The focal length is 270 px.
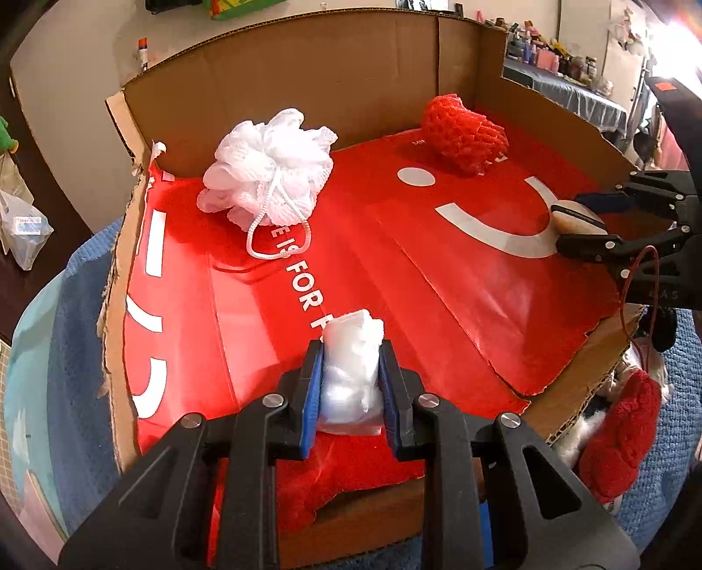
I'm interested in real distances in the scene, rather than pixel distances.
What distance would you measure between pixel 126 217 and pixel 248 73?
0.137 metres

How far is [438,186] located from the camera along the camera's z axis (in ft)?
0.650

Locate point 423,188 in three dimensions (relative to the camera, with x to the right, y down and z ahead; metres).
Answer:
(0.058, -0.071, 0.196)

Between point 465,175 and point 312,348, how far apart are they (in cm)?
19.4

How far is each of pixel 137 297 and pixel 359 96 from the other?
231mm

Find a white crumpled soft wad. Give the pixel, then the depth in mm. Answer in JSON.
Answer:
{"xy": [351, 373], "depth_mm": 99}

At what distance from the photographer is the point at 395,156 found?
227mm

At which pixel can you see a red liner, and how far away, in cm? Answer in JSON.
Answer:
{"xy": [395, 271], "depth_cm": 15.3}

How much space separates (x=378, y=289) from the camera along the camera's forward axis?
0.148 metres

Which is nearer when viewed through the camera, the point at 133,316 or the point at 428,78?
the point at 133,316

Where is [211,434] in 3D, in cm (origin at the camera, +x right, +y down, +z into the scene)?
(-4.0, 4.5, 6.3)

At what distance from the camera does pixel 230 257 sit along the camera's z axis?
0.160 metres

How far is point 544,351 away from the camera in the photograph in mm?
113

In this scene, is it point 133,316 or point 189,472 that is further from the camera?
point 133,316

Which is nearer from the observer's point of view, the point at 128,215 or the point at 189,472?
the point at 189,472

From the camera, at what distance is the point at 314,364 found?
95mm

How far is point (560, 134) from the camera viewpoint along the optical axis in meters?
0.174

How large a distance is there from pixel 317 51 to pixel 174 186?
0.158 meters

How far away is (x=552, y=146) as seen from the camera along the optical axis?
191 millimetres

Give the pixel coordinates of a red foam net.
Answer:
(460, 129)

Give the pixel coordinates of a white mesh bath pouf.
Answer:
(267, 170)
